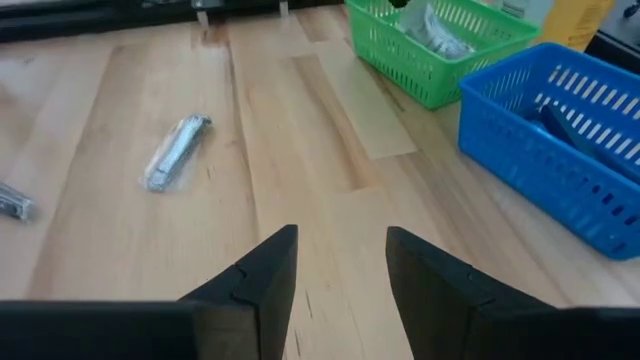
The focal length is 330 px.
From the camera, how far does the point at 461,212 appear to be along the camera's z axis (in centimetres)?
22.0

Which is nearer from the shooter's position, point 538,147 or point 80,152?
point 538,147

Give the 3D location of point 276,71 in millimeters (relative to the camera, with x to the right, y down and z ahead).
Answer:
(-43, -116, 342)

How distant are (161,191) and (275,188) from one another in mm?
83

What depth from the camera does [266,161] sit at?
255 mm

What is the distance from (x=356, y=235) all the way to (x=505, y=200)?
0.110 m

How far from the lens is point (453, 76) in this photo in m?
0.262

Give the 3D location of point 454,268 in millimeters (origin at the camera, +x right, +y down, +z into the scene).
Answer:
(31, 20, 74)

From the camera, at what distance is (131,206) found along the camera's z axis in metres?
0.227

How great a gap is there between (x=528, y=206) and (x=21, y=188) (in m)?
0.367

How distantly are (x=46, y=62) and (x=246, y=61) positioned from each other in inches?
8.97

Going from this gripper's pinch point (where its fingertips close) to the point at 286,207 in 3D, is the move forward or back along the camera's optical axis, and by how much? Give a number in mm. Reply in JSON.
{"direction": "forward", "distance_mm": 115}

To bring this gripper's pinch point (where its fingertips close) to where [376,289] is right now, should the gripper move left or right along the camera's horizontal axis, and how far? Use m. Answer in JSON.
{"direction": "right", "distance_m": 0.023}

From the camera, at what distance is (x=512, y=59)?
242 millimetres

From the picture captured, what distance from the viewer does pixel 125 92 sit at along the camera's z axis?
321 mm

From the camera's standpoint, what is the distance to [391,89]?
0.318m

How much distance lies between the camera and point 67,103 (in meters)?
0.310

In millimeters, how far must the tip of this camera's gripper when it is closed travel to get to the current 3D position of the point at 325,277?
90

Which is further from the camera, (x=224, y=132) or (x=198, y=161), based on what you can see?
(x=224, y=132)

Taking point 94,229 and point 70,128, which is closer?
point 94,229

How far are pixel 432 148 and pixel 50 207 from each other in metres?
0.287

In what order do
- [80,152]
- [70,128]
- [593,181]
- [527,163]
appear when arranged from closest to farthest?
[593,181], [527,163], [80,152], [70,128]

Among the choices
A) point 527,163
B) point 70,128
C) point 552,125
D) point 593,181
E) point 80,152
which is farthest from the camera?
point 70,128

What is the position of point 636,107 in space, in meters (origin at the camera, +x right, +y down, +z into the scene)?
(0.226, -0.053, 0.228)

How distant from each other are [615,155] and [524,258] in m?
0.130

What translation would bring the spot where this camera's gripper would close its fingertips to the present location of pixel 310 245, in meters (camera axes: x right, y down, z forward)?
(-0.015, 0.022, 0.096)

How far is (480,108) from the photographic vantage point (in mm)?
216
